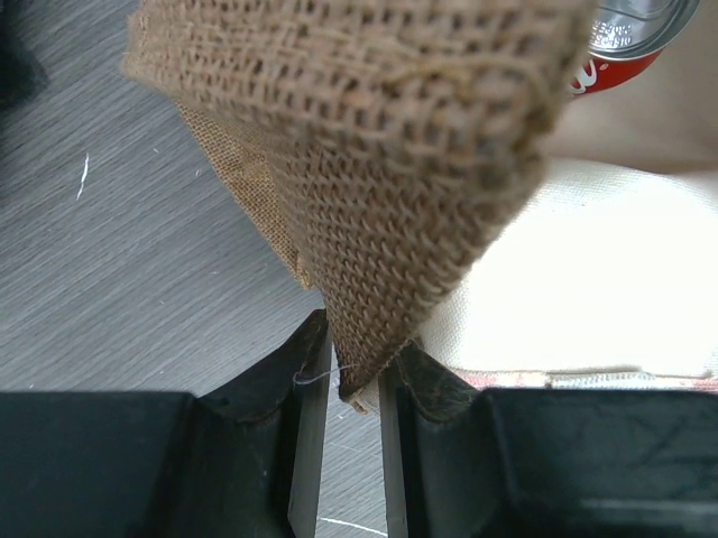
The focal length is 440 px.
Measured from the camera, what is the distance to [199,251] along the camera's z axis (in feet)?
0.817

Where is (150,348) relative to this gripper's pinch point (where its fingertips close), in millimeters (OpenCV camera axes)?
(-120, 28, 107)

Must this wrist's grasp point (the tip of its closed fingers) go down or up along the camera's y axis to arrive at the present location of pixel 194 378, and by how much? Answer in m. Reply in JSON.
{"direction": "down", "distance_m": 0.047}

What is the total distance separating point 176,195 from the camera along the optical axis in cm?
24.2

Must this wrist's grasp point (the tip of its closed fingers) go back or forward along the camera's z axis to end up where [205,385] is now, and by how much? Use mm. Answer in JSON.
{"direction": "forward", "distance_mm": 114}

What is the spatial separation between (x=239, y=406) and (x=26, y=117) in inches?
9.62

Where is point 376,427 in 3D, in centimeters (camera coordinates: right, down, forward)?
(1.1, 9.9, 27.8)

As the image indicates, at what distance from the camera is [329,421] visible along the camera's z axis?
27.5cm

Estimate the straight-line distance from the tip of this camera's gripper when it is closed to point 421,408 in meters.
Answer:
0.077

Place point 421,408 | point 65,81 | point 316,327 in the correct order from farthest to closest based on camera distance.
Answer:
point 65,81 > point 316,327 > point 421,408

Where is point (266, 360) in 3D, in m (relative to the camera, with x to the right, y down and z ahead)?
(-0.021, 0.020, 0.098)

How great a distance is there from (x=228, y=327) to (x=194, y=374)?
36mm

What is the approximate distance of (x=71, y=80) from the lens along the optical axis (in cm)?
22.7

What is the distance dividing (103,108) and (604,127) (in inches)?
10.40

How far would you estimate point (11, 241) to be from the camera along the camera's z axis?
23.9 cm

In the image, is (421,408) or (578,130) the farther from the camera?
(578,130)

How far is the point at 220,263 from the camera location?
251 mm

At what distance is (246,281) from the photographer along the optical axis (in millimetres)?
255

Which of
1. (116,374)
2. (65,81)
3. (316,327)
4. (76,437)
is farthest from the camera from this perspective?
(116,374)

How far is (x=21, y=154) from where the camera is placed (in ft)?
0.758

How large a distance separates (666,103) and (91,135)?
0.303 meters

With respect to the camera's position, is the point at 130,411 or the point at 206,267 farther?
the point at 206,267

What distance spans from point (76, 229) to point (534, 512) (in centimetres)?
27.0

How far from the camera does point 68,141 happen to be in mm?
232

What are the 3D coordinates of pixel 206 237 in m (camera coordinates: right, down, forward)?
(-0.086, -0.019, 0.248)

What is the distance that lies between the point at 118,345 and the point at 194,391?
0.169ft

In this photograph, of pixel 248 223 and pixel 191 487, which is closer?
pixel 191 487
